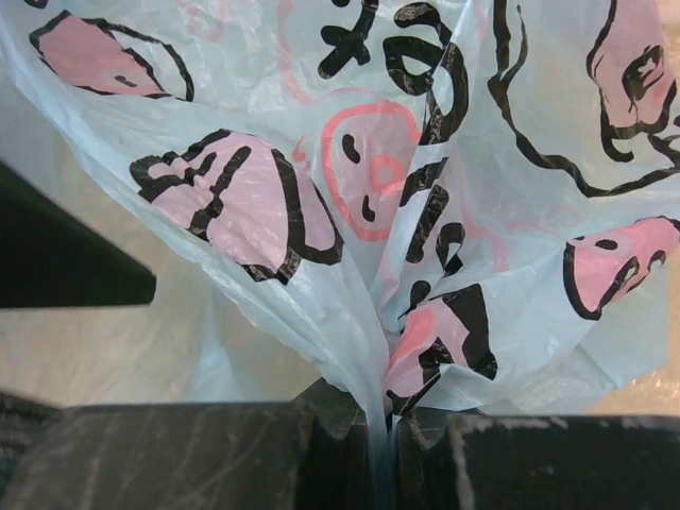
Between the spot at pixel (x=326, y=353) and the spot at pixel (x=192, y=312), the greater distance from the camera belongs to the spot at pixel (x=192, y=312).
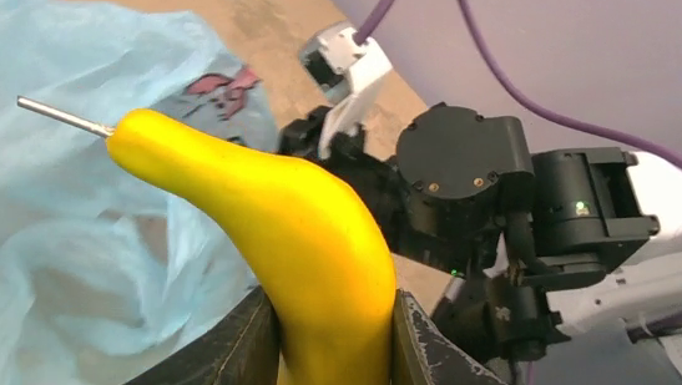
Between the spot at pixel (x=496, y=180) and the spot at pixel (x=524, y=342), the greater distance from the camera belongs to the spot at pixel (x=524, y=342).
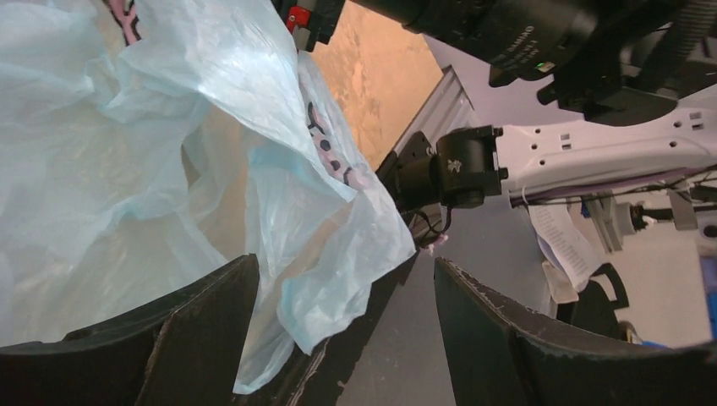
Between the spot at pixel (x=19, y=315) and the spot at pixel (x=669, y=364), the greater distance from the camera belongs to the spot at pixel (x=19, y=315).
